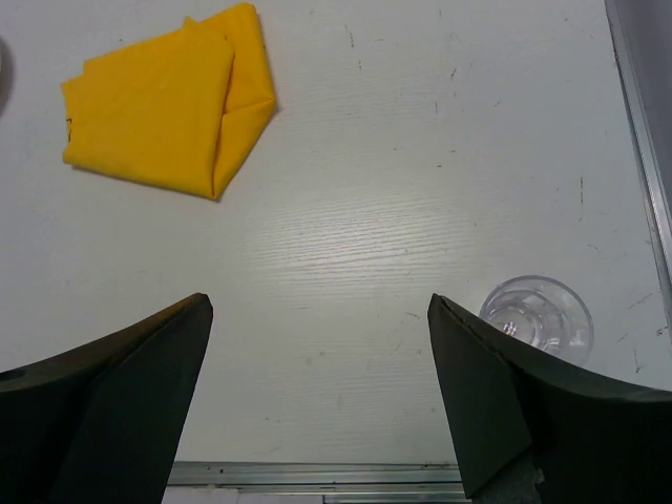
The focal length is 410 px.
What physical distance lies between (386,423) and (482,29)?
1.430ft

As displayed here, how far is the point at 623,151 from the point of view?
40.6cm

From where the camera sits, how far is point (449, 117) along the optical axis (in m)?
0.44

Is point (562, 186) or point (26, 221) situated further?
point (26, 221)

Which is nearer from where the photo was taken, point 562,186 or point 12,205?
point 562,186

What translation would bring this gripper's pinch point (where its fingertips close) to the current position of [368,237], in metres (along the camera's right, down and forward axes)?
(0.040, -0.038, 0.289)

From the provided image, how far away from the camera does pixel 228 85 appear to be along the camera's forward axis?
1.600 ft

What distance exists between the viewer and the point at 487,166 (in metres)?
0.43

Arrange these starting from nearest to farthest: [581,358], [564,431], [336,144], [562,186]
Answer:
[564,431] < [581,358] < [562,186] < [336,144]

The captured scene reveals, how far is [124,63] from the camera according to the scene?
53.5 cm

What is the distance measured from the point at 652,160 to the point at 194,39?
529mm

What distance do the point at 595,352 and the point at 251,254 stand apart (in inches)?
14.12

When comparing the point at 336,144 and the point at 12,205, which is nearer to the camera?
the point at 336,144

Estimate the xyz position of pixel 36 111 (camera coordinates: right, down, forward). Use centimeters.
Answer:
(-40.7, -19.9, 55.2)

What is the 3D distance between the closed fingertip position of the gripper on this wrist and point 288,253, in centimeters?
30.6

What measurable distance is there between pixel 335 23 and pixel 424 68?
0.12 metres

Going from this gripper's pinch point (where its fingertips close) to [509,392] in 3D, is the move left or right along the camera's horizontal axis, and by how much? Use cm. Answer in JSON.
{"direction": "right", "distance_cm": 4.1}

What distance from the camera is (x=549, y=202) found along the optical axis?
0.41 meters

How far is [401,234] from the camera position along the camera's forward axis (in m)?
0.43

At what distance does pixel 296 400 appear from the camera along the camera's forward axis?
0.42 metres

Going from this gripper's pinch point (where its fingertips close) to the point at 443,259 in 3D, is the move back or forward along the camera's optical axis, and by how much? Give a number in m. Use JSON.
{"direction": "forward", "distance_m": 0.271}

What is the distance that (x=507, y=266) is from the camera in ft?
1.34

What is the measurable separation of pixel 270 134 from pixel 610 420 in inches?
18.55

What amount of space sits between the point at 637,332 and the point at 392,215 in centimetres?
25.6

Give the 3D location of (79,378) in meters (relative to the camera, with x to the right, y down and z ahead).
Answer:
(-0.046, 0.022, 0.073)

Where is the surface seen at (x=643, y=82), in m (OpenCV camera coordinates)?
(0.315, -0.181, 0.418)

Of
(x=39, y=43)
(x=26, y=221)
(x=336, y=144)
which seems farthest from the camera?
(x=39, y=43)
